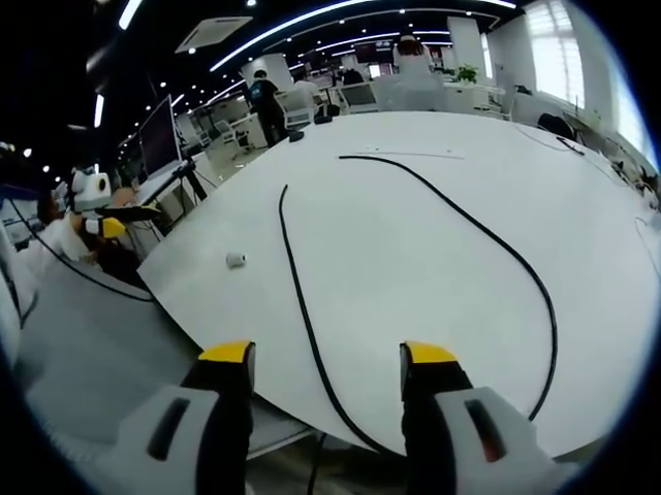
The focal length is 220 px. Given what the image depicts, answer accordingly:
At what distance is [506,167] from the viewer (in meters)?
0.363

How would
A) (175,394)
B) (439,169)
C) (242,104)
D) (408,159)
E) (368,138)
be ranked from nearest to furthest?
(175,394), (439,169), (408,159), (368,138), (242,104)

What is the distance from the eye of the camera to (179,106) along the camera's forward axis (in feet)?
12.461

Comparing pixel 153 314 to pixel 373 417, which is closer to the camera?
pixel 373 417

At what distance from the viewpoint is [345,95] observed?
1999mm

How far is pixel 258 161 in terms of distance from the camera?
759 mm

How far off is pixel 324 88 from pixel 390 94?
2.105 meters

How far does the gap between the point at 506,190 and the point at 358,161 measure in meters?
0.357

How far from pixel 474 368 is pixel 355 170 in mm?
450

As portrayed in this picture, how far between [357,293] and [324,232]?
0.130 meters

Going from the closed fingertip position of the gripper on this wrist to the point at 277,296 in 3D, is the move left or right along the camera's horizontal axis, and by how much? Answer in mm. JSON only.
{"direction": "left", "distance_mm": 74}

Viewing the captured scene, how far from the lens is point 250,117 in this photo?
3.445m

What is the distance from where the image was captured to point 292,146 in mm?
775

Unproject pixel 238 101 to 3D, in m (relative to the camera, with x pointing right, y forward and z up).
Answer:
(-2.563, 4.623, 4.094)

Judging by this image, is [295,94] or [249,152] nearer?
[295,94]

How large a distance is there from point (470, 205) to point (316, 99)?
2.925m

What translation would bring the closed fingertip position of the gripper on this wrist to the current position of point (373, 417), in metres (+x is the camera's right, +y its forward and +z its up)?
(0.034, 0.022, -0.087)

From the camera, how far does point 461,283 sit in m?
0.219

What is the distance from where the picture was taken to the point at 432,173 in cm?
40.0

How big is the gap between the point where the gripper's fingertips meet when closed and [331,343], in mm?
95

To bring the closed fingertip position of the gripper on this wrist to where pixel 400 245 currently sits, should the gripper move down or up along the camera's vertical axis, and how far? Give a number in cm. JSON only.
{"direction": "up", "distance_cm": 6.6}

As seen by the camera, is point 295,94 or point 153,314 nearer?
point 153,314

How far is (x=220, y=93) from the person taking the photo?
14.429 feet

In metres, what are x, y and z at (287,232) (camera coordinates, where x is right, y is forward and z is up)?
(-0.075, 0.373, 0.029)

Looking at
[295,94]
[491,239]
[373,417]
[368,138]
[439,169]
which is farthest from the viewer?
[295,94]

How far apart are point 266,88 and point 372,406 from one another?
11.465 ft

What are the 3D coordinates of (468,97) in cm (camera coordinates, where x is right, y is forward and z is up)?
(161.2, 169.7, 177.9)
